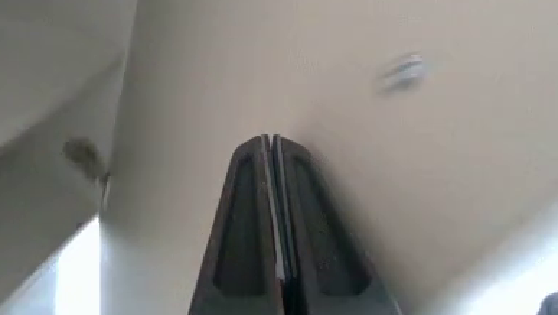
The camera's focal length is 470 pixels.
Question: How far back from the lens is the spot at pixel <71, 231>?
1: 21.9 centimetres 2: 62.4 centimetres 3: 36.9 centimetres
Answer: 2

Question: Range to the spot at pixel <62, 120>?
1: 240.8 centimetres 2: 54.8 centimetres 3: 114.9 centimetres 4: 504.9 centimetres
Answer: 2

Question: Which one is more distant from the lens: the spot at pixel <0, 75> or the spot at pixel <10, 281>?
1: the spot at pixel <0, 75> 2: the spot at pixel <10, 281>
Answer: 2

Question: I'm trying to tell which is farther from the camera, the spot at pixel <67, 90> or the spot at pixel <107, 148>.
1: the spot at pixel <107, 148> 2: the spot at pixel <67, 90>
Answer: 1

